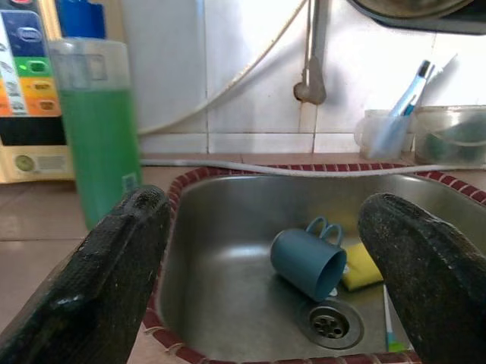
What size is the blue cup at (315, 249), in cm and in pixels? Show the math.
True span: about 10.9 cm
Opposite edges: (289, 282), (336, 224)
Apparent span = sqrt((336 - 289)^2 + (282 - 224)^2) = 75 px
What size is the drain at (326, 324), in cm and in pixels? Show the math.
True span: about 8.3 cm
Opposite edges: (299, 324), (361, 324)
Apparent span = 361 - 299 = 62 px
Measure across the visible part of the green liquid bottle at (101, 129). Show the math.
True span: about 5.7 cm
Opposite edges: (67, 136), (134, 123)
Apparent span = sqrt((134 - 67)^2 + (136 - 123)^2) = 68 px
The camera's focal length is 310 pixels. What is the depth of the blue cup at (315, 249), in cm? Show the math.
Depth = focal length * true span / apparent span = 310 * 10.9 / 75 = 45.1 cm
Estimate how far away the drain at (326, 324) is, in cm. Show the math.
Depth = focal length * true span / apparent span = 310 * 8.3 / 62 = 41.5 cm
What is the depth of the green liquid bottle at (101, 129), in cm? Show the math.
Depth = focal length * true span / apparent span = 310 * 5.7 / 68 = 26.0 cm
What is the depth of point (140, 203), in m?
0.09
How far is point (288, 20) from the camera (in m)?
0.41
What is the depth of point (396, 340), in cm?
37.2
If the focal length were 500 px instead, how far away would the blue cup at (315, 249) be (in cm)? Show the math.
Depth = focal length * true span / apparent span = 500 * 10.9 / 75 = 72.7 cm
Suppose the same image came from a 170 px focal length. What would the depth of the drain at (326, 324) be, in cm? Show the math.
Depth = focal length * true span / apparent span = 170 * 8.3 / 62 = 22.8 cm
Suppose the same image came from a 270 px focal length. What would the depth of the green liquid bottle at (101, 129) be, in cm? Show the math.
Depth = focal length * true span / apparent span = 270 * 5.7 / 68 = 22.6 cm
